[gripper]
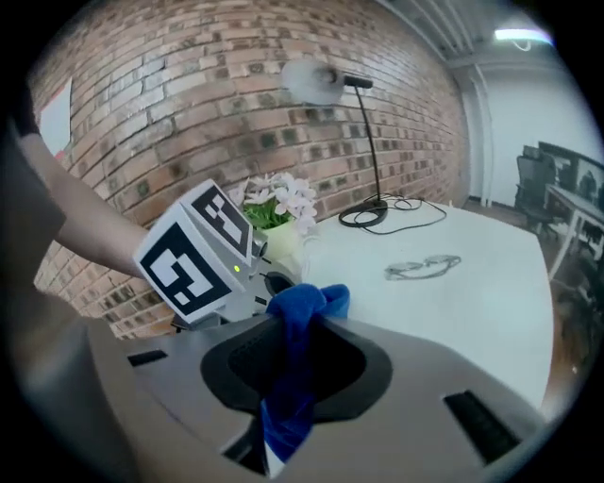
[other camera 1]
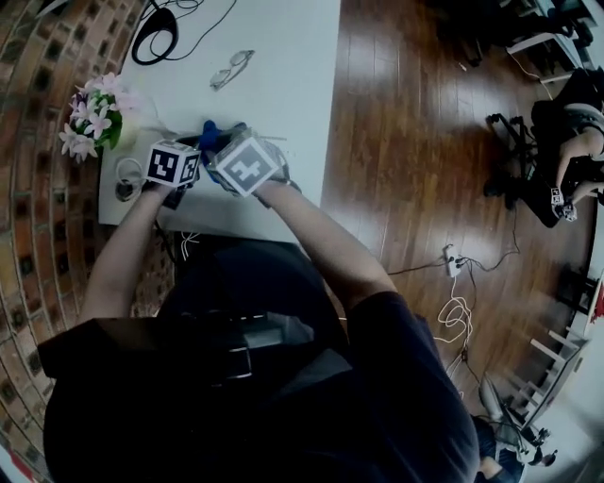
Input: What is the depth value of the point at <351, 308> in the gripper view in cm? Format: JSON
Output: {"estimate_cm": 18.2}
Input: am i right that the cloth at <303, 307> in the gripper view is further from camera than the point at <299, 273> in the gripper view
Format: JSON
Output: {"estimate": false}
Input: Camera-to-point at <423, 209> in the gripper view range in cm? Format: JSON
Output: {"estimate_cm": 38.6}
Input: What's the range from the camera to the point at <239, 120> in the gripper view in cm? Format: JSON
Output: {"estimate_cm": 29.0}
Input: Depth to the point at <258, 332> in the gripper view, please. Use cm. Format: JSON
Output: {"estimate_cm": 7.0}
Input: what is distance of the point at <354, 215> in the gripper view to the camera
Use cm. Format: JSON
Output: {"estimate_cm": 45.0}
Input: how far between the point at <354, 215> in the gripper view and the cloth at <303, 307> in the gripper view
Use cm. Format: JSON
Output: {"estimate_cm": 42.1}
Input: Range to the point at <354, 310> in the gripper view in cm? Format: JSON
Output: {"estimate_cm": 17.7}
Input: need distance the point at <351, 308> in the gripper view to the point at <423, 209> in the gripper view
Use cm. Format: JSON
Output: {"estimate_cm": 45.1}
